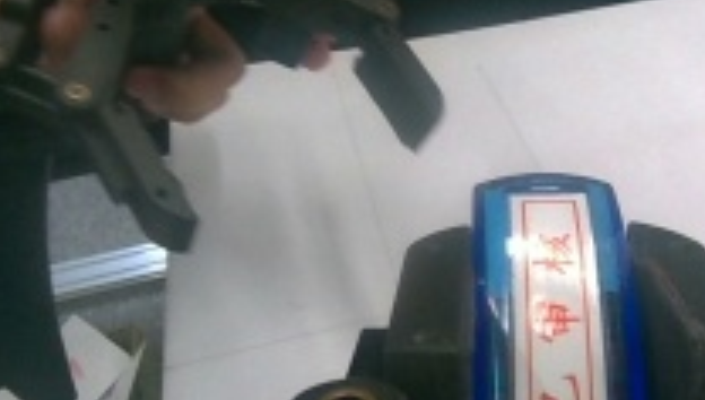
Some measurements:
> Which has the larger depth value, the surface at (1,38) or the blue rectangular stamp at (554,381)?
The surface at (1,38)
> Using depth, how far is the blue rectangular stamp at (554,381) from the surface at (527,300) in cm?
1.0 centimeters
> Can you tell how far the surface at (327,137) is from the camera in cm?
45.2 centimeters
> Estimate the distance between the camera and the surface at (672,76). Measure in cm.
44.8 centimeters
> how much further is the surface at (327,8) than the surface at (110,52) from the cam
Measure in cm.
3.7 centimeters
> Which one's nearer, the surface at (618,106) or the surface at (527,300)?
The surface at (527,300)
> What's the 3D distance the surface at (618,106) to the surface at (327,8) in cm?
24.5 centimeters
